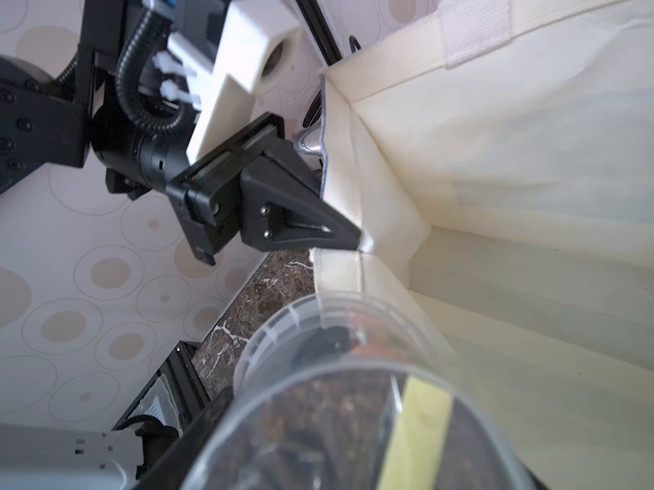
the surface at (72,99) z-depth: 7.2 inches
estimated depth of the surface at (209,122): 6.1 inches
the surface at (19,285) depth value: 18.7 inches
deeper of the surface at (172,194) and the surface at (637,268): The surface at (637,268)
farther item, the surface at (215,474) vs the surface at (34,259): The surface at (34,259)
